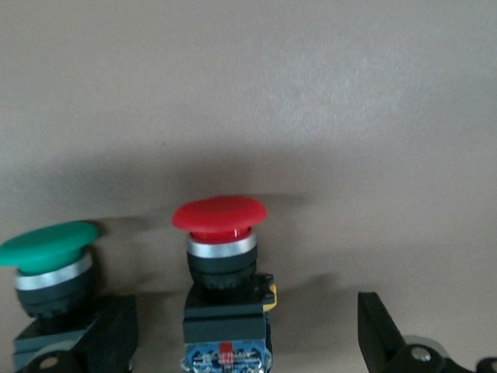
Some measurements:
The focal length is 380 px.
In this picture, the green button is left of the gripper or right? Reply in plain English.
To grasp the green button, the jaws have to slide left.

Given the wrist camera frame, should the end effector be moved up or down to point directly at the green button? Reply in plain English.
In the camera picture, the vertical way to aim at the green button is up.

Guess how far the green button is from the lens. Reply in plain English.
The depth of the green button is 15 cm.

